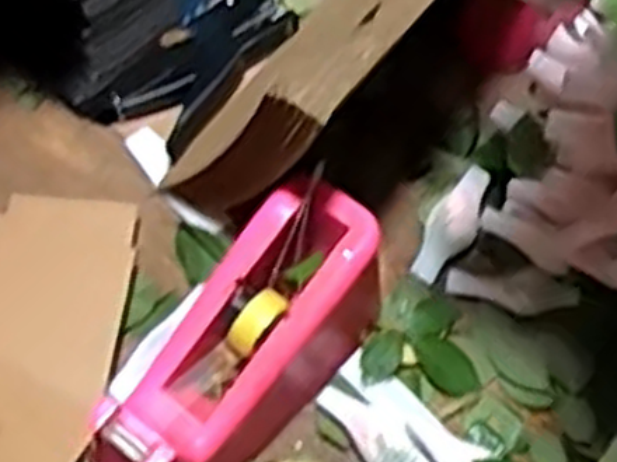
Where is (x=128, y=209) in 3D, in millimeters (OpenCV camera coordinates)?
(-114, -14, 660)

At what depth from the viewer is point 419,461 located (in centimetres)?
58.1

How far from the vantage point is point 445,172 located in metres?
0.675

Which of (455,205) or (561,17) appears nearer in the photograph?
(455,205)

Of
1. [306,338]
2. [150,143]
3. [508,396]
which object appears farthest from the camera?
[150,143]

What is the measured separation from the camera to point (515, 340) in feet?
2.096

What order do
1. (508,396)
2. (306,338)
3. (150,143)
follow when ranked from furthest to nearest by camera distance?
(150,143) > (508,396) > (306,338)

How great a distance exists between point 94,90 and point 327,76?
0.791ft

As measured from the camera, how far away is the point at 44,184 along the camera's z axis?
0.689 metres

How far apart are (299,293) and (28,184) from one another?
0.760 feet

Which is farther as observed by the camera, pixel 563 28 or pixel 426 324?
pixel 563 28

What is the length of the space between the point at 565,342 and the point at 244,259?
0.214 m

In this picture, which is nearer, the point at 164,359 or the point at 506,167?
the point at 164,359

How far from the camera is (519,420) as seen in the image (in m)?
0.620

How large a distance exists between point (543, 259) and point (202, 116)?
0.242 metres

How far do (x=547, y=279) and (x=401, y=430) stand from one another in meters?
0.131

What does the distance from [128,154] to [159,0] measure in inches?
4.08

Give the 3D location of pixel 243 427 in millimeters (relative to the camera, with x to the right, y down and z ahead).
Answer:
(-35, 107, 567)

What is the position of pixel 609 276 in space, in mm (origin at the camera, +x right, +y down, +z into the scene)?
(172, 26, 585)

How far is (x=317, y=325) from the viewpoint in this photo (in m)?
0.559

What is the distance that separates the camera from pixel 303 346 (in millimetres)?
564

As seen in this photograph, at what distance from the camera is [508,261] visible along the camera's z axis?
0.661 meters

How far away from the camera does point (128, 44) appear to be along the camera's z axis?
0.685 m
